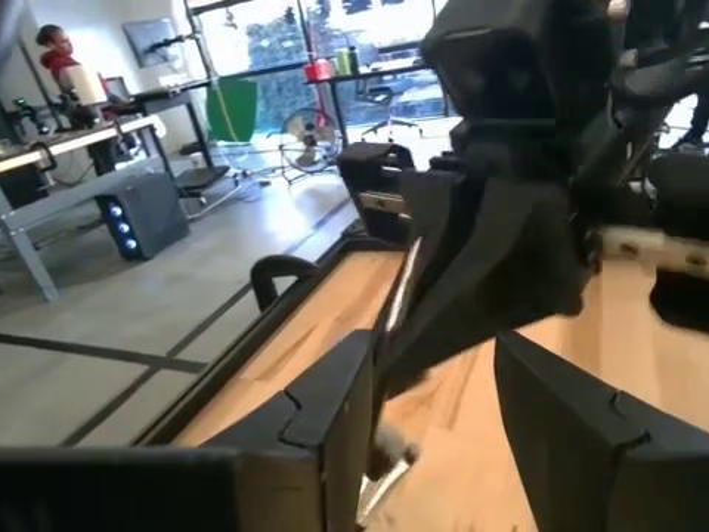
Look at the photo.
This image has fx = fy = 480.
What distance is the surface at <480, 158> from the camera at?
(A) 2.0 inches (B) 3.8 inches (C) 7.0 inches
(C) 7.0 inches
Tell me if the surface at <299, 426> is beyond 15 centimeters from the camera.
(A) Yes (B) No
(B) No
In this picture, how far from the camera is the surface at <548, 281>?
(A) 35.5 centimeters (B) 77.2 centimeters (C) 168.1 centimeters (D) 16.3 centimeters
(D) 16.3 centimeters
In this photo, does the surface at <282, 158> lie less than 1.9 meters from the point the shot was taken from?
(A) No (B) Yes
(A) No
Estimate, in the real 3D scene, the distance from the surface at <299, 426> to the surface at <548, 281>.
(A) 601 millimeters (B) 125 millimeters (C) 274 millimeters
(B) 125 millimeters
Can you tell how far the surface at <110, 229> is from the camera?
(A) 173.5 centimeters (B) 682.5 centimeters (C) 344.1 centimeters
(C) 344.1 centimeters
